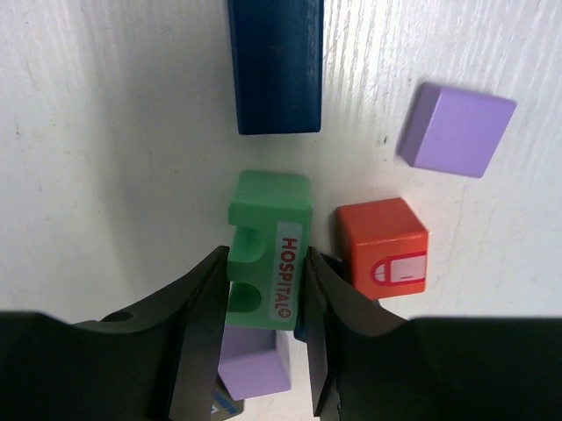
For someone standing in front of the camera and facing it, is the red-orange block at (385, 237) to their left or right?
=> left
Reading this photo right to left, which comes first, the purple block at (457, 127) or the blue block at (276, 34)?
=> the purple block
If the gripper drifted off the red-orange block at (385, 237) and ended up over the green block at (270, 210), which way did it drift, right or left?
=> left
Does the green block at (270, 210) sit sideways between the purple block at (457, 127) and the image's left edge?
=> yes
